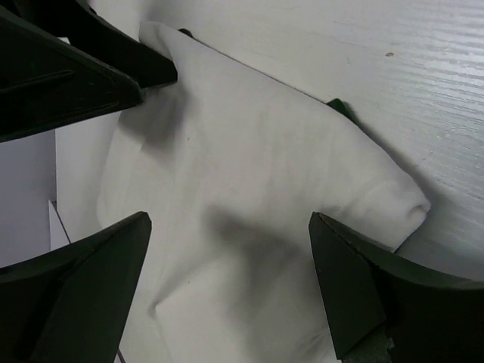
### Find: distance between gripper tips and the white cloth at (229, 156). Tell me briefly.
My estimate: 5.5 centimetres.

